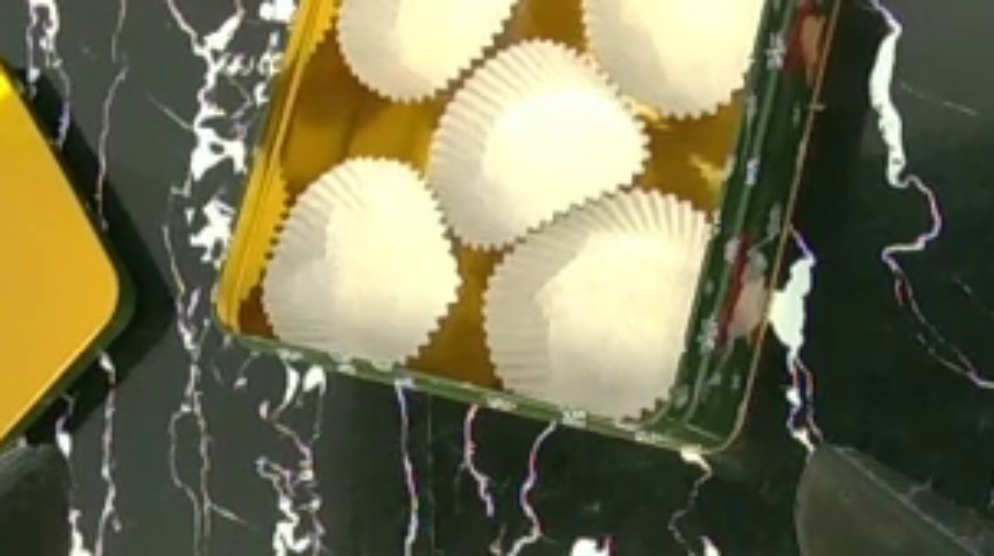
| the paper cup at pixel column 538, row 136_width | 68 mm |
